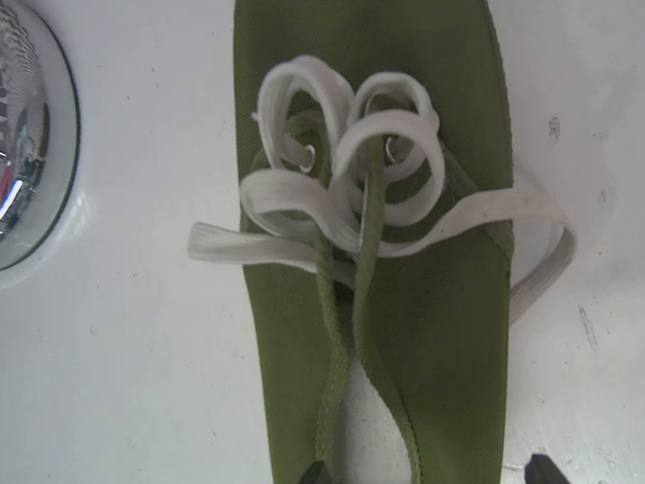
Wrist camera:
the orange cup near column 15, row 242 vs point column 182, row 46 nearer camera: Not visible
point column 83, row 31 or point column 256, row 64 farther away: Point column 83, row 31
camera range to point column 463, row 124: 12 centimetres
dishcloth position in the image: Can't see any dishcloth
